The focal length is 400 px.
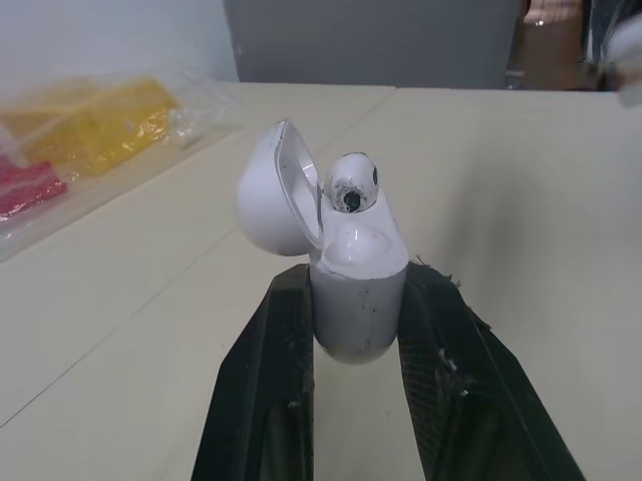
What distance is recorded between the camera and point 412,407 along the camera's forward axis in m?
0.076

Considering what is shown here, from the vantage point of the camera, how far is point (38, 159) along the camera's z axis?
0.390 meters

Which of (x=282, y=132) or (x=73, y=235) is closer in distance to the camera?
(x=282, y=132)

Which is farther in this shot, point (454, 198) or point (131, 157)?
point (131, 157)

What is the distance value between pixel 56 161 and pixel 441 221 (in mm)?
378

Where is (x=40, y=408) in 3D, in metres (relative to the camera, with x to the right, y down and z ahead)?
(-0.143, 0.085, 0.199)

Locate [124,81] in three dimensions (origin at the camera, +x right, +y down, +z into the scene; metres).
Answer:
(-0.248, -0.203, 0.495)

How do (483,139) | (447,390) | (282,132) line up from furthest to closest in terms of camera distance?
(483,139), (282,132), (447,390)

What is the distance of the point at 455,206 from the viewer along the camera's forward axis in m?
0.307

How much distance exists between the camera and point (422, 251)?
267mm

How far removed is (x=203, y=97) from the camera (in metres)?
0.498

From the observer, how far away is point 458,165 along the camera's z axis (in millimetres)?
363

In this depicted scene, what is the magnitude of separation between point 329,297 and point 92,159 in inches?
16.93

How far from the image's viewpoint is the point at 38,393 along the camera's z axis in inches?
8.16

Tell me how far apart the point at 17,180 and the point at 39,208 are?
0.032 metres

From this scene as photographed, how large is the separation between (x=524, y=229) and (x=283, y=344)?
0.257 m

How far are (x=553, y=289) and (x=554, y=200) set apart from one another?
0.105m

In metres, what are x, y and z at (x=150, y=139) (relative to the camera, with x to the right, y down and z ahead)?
(-0.201, -0.121, 0.465)

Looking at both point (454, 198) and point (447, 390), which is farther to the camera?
point (454, 198)

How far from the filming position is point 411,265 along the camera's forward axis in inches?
3.25

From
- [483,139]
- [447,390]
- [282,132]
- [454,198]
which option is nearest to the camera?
[447,390]

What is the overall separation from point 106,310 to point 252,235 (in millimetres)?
221

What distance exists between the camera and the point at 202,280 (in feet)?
0.887
